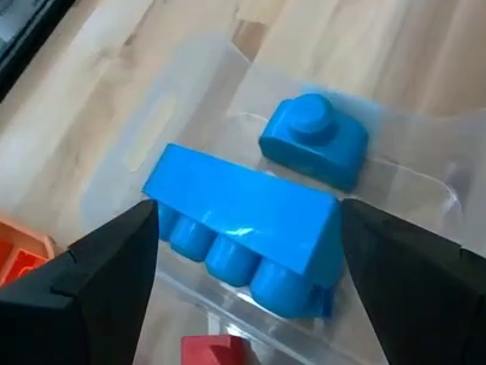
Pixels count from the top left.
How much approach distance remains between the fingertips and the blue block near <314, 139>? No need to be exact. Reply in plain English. Only counting the approach direction, the blue block near <314, 139> is forward of the fingertip plane by 5 in.
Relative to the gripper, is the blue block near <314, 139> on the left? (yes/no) no
